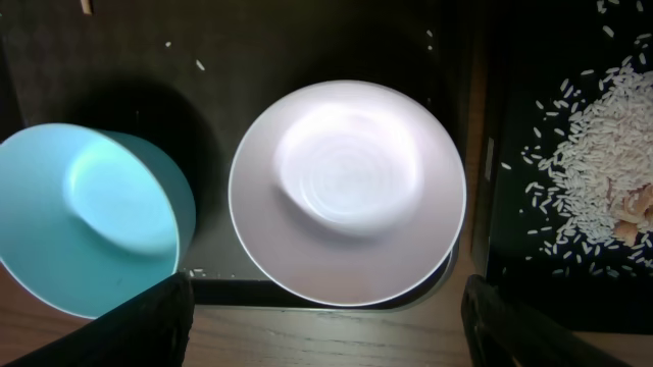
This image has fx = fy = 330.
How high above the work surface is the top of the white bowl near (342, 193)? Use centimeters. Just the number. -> 4.6
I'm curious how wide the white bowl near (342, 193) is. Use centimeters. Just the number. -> 11.8
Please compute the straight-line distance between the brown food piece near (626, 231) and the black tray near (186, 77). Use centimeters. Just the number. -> 28.7
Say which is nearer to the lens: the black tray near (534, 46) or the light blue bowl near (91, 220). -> black tray
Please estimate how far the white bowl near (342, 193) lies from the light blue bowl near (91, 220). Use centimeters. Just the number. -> 18.1
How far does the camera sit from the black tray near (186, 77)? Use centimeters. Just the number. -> 20.4
